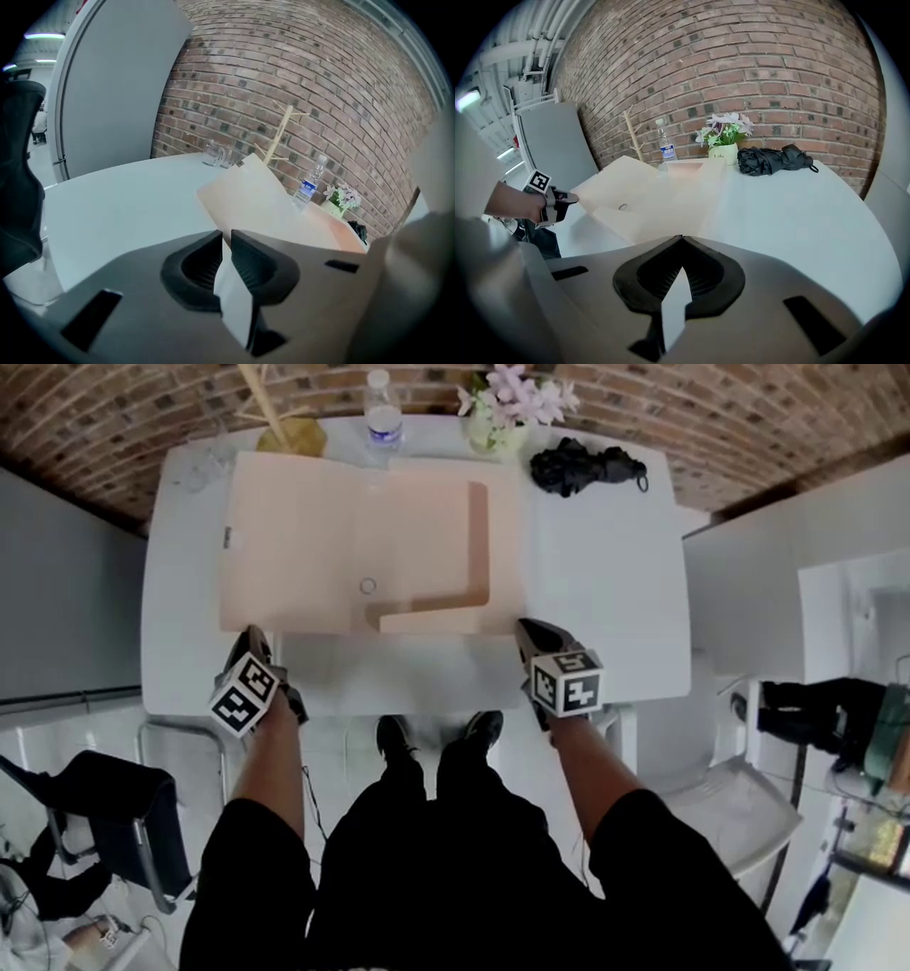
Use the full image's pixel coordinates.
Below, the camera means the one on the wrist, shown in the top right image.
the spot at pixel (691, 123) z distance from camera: 46.3 centimetres.
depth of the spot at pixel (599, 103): 57.1 centimetres.
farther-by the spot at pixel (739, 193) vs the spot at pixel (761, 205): 5.0 centimetres.
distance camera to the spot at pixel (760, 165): 25.7 centimetres.
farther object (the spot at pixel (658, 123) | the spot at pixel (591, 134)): The spot at pixel (591, 134).
